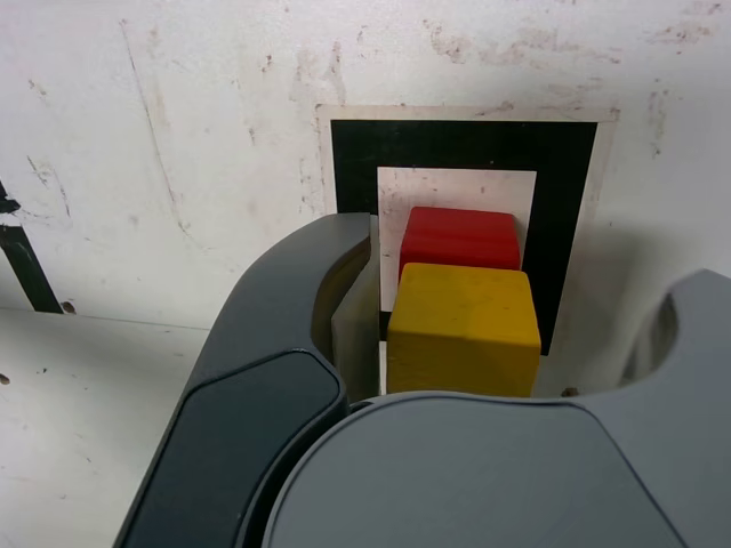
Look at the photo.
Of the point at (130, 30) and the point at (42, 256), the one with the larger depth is the point at (42, 256).
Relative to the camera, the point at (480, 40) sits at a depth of 15.0 centimeters.
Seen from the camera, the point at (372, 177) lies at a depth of 18.1 centimeters.
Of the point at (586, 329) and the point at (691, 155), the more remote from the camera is the point at (586, 329).
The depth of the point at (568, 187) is 16.9 centimeters.
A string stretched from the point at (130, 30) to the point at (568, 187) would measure 17.8 centimeters.
